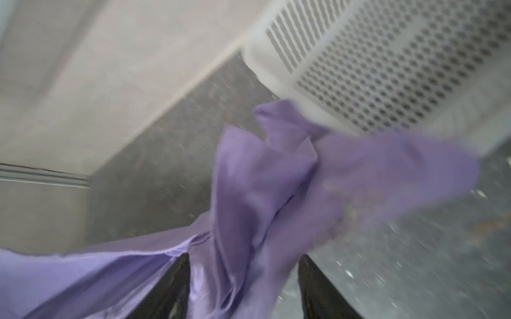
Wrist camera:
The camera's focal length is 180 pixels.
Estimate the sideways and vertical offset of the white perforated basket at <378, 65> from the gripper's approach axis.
Go 198 millimetres to the right and 85 millimetres up.
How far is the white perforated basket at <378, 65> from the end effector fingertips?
Around 312 millimetres, I'd say.
